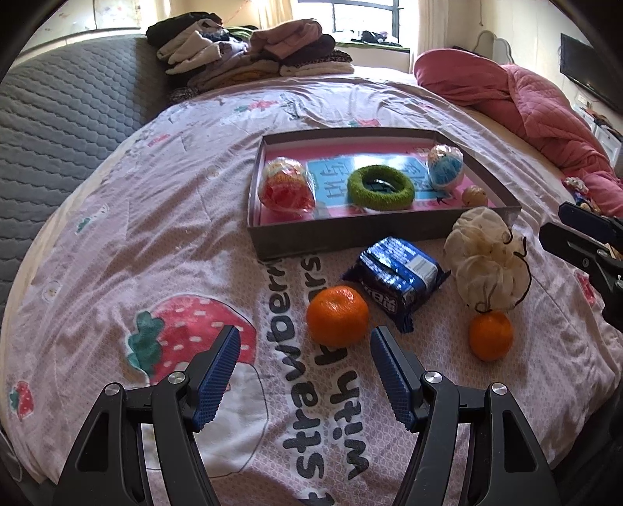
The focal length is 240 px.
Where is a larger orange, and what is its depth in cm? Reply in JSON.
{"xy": [338, 311], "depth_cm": 13.9}
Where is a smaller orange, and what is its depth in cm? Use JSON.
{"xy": [490, 329], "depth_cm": 12.6}
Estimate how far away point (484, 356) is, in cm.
12.7
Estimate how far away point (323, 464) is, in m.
0.103
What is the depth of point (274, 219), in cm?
22.6
